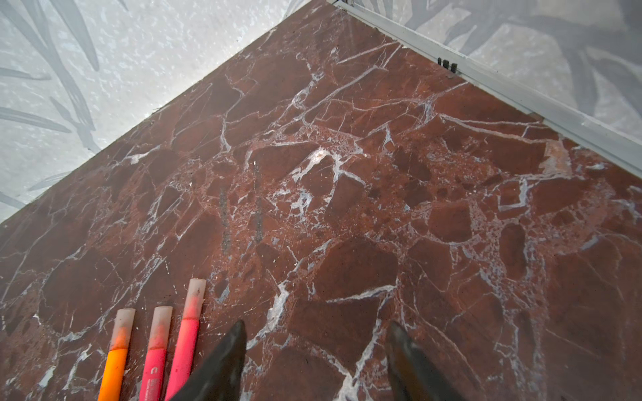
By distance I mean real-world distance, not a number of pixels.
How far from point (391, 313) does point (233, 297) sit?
0.15 metres

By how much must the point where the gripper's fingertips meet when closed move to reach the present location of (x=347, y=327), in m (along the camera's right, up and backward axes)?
(0.029, -0.043, -0.085)

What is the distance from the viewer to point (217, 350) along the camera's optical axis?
76 millimetres

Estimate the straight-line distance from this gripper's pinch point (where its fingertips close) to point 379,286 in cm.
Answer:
10.7

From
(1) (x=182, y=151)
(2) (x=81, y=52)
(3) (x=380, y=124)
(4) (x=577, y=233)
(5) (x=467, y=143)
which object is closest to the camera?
(4) (x=577, y=233)

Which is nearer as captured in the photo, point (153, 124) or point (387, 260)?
point (387, 260)

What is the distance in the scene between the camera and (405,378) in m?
0.07

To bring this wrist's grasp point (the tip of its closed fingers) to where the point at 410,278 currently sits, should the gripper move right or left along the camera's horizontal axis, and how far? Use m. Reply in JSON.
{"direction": "right", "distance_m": 0.079}

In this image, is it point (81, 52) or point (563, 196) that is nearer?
point (563, 196)

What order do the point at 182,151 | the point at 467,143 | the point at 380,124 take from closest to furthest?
the point at 467,143 → the point at 380,124 → the point at 182,151

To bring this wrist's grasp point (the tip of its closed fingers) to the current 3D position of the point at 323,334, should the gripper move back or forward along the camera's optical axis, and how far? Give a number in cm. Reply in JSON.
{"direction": "forward", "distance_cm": 8.9}

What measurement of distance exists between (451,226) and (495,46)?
0.787ft

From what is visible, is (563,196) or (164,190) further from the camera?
(164,190)

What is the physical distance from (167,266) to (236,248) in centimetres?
9.4

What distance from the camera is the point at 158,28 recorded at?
0.41 meters

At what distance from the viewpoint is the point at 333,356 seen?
0.17 m

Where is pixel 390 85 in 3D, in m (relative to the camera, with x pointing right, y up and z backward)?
(0.095, 0.134, -0.276)

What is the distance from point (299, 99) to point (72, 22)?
38.9cm

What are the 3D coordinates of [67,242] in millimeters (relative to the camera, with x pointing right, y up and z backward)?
(-390, -59, -358)

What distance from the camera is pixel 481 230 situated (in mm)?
178

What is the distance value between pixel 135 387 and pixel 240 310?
0.402ft

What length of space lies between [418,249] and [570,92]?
9.25 inches

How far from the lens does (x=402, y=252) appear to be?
190mm

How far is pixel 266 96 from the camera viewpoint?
351mm

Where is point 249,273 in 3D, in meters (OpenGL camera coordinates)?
(-0.064, -0.068, -0.228)

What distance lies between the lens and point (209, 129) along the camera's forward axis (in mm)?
363

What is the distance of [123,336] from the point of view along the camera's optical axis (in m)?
0.23
